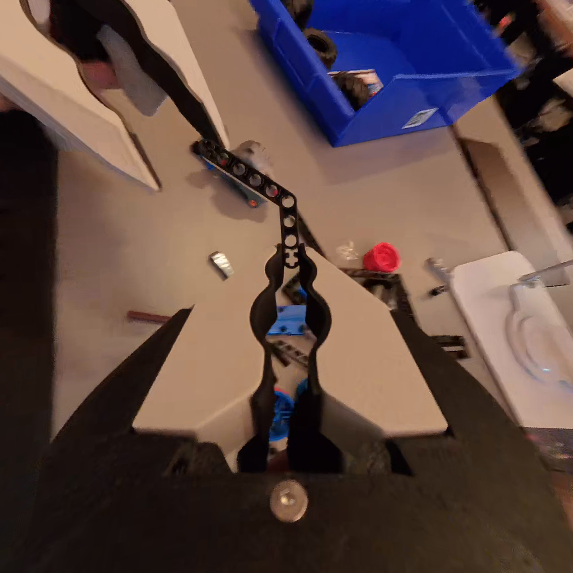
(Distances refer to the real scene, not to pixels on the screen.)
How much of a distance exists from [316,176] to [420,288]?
0.532 feet

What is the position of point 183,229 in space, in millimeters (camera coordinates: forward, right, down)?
(258, -83, -46)

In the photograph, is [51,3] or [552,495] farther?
[51,3]

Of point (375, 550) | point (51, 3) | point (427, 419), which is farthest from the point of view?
point (51, 3)

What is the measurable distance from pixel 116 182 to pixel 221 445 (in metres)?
0.245

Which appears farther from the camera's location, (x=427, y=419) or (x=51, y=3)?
(x=51, y=3)

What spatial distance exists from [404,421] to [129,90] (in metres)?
0.200

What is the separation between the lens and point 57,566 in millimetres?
44

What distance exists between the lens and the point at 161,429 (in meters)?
0.064

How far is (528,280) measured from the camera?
1.222 ft

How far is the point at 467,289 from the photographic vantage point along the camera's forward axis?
1.184 ft

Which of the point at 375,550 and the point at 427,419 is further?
the point at 427,419

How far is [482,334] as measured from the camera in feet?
1.125

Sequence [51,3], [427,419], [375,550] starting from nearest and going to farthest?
[375,550], [427,419], [51,3]

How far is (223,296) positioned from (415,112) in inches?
15.16

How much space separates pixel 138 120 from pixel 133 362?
0.273 metres

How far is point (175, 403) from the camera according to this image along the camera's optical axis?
6.9cm

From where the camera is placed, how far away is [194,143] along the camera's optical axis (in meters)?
0.288

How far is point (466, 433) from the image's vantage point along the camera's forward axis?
2.49 inches

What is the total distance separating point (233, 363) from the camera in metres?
0.078

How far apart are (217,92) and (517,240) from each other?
1.430ft

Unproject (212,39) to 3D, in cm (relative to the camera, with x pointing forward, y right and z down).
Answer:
(35.1, -8.3, -27.5)

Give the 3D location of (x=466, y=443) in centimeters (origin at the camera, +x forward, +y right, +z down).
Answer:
(6.1, 3.4, 3.0)
